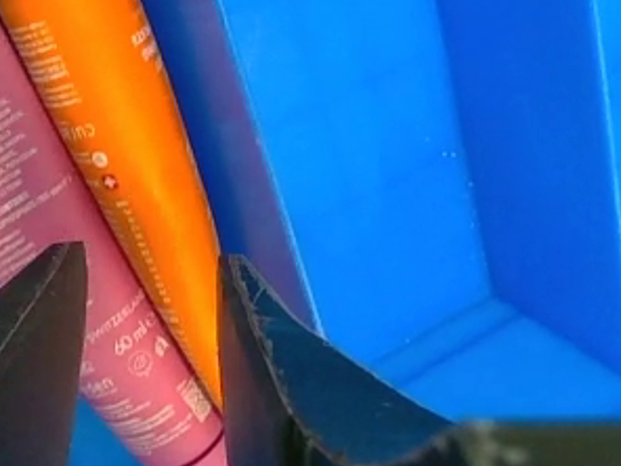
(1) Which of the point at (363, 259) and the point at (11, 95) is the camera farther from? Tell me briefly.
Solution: The point at (363, 259) is deeper.
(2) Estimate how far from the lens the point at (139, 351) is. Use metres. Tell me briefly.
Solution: 0.197 meters.
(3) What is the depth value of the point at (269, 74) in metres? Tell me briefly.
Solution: 0.219 meters from the camera.
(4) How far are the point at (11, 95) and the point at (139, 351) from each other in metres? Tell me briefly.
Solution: I get 0.068 meters.
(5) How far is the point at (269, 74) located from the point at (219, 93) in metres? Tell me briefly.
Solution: roughly 0.053 meters
